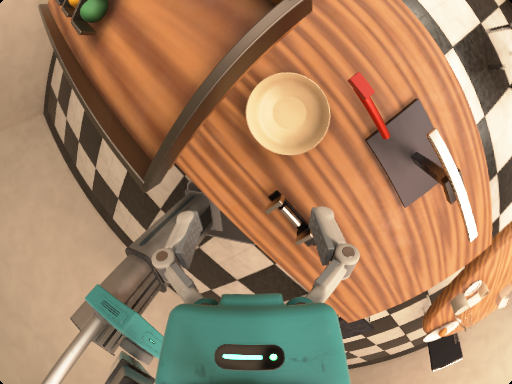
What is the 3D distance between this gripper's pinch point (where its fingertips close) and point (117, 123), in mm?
193

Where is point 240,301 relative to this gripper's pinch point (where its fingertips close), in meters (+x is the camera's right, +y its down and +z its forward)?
(-0.004, 0.021, -0.061)

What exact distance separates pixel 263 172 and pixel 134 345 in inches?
30.08

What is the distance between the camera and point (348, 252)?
8.1cm

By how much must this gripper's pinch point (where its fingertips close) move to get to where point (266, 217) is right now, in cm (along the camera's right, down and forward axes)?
(3.4, 6.4, 47.9)

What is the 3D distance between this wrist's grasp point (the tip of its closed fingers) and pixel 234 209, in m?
0.506

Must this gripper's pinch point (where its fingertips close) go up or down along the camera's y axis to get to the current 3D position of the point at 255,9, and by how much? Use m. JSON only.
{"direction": "up", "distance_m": 0.156}

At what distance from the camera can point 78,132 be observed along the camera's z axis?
186.8 cm

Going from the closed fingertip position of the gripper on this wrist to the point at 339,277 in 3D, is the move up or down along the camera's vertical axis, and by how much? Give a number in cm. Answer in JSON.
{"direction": "down", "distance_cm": 2.2}

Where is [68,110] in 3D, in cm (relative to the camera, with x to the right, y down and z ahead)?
(-293.6, -127.6, 176.2)

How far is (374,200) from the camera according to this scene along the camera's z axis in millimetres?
473

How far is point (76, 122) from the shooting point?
1.800m

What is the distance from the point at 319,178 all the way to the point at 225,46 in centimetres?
43.0

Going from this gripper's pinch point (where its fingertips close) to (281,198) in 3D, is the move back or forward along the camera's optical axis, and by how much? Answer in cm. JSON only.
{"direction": "forward", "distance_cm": 37.3}

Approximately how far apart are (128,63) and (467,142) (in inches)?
30.51

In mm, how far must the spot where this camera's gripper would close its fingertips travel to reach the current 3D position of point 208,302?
63

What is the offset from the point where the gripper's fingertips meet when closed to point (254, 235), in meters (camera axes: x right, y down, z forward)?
(-0.004, 0.133, 0.526)

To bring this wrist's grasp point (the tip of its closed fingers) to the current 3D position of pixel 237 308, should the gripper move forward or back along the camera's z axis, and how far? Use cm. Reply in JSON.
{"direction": "back", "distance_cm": 6.6}

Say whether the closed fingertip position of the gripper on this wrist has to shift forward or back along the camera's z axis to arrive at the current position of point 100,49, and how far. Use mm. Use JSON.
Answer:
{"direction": "forward", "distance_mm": 20}

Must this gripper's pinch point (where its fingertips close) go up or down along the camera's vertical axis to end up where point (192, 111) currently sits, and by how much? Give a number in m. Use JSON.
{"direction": "up", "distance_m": 0.073}
